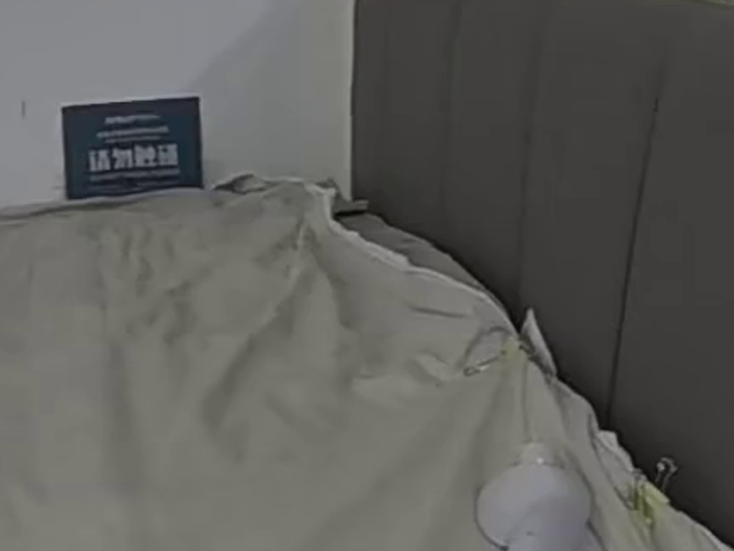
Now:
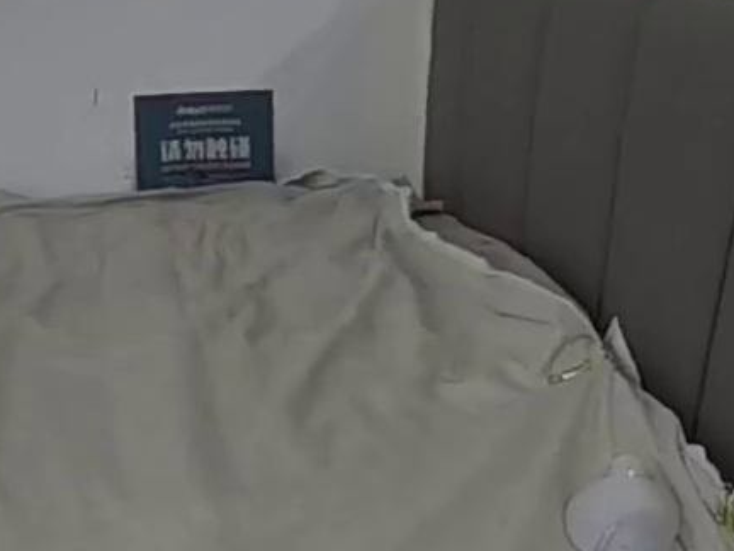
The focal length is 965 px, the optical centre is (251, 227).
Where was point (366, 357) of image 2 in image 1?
[283, 356]
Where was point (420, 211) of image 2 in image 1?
[344, 212]
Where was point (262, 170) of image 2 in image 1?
[190, 177]
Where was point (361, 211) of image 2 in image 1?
[285, 213]
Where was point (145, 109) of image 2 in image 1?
[73, 120]
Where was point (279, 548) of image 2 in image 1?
[191, 545]
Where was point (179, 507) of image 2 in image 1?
[93, 508]
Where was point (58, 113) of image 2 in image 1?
out of view
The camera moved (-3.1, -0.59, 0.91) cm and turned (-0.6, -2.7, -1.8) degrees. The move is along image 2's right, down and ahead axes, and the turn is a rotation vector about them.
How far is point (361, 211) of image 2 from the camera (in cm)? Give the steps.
In image 1: (285, 213)
Lens distortion: small
With the camera's turn undone = (285, 213) rotated by (0.6, 2.7, 1.8) degrees = (331, 205)
Parallax in x = 331 - 361 = -30 px
Pixels from centre = 331 - 251 = 80 px
Depth = (focal length × move right - pixels from centre × move ahead) / parallax = (965 × (-3.1) - 80 × 0.91) / (-30) = (-2991.5 - 72.8) / (-30) = -3064.3 / (-30) = 102.1 cm
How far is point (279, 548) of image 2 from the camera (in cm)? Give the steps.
In image 1: (191, 545)
Lens distortion: too large to triangulate
Depth ≈ 52.7 cm
